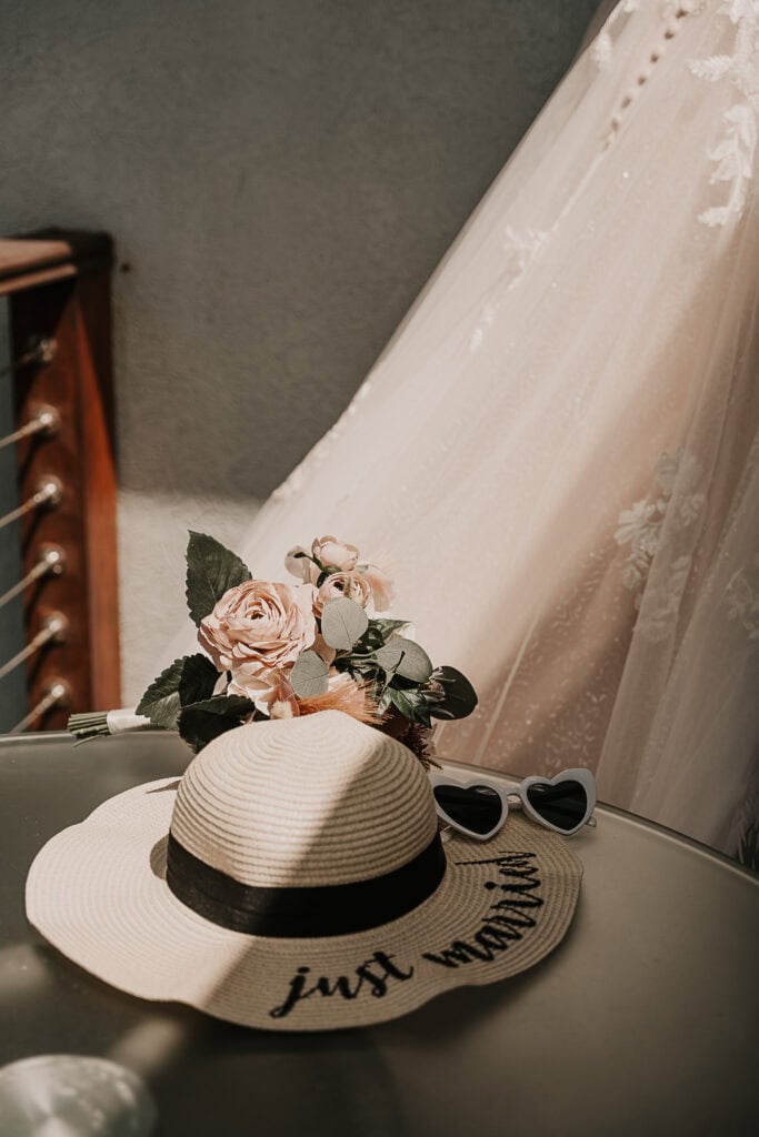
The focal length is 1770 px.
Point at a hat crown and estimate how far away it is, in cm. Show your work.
Pixel: (303, 802)
Opposite edges: (175, 806), (433, 800)
Size in pixels = √((433 - 175)² + (806 - 800)²) = 258 px
Actual size ≈ 17.6 cm
Distance from the camera = focal length · actual size / size in pixels = 1770 · 17.6 / 258 = 120.7 cm
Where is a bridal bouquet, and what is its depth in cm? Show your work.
Pixel: (293, 652)
Opposite edges: (72, 716), (455, 668)
Size in pixels = √((455 - 72)² + (716 - 668)²) = 386 px
Actual size ≈ 30.3 cm
Distance from the camera = focal length · actual size / size in pixels = 1770 · 30.3 / 386 = 138.9 cm
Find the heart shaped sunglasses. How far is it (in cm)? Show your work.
Pixel: (532, 795)
Opposite edges: (435, 803), (596, 801)
Size in pixels = √((596 - 435)² + (803 - 801)²) = 161 px
Actual size ≈ 12.7 cm
Distance from the camera = focal length · actual size / size in pixels = 1770 · 12.7 / 161 = 139.6 cm
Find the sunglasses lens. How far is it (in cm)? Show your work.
Pixel: (470, 806)
Opposite edges: (432, 792), (500, 817)
Size in pixels = √((500 - 432)² + (817 - 792)²) = 72 px
Actual size ≈ 5.6 cm
Distance from the camera = focal length · actual size / size in pixels = 1770 · 5.6 / 72 = 137.7 cm
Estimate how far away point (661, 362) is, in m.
1.72
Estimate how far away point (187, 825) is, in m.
1.22
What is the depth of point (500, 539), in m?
1.75
